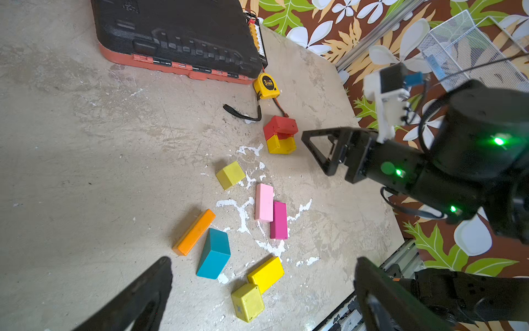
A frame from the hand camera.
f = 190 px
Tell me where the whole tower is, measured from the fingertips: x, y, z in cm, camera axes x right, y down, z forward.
(3.8, -12.1, 28.5)
